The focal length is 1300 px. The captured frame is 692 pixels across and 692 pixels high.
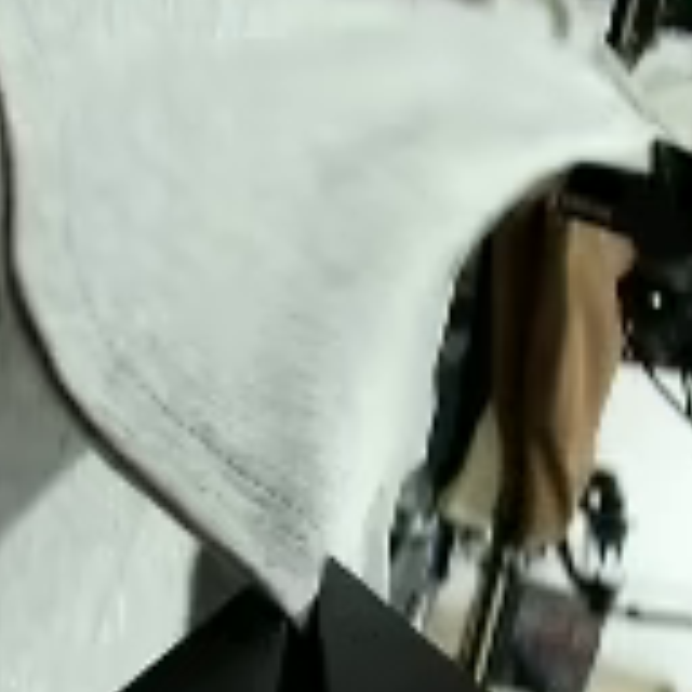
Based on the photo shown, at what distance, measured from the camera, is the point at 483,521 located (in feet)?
3.41

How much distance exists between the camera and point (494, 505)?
1.03 m

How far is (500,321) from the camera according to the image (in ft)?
3.11

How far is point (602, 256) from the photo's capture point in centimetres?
98.4

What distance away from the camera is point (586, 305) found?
966 mm

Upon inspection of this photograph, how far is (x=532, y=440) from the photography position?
0.99 meters

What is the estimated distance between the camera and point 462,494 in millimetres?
1034

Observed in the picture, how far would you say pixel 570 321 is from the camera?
0.94 meters
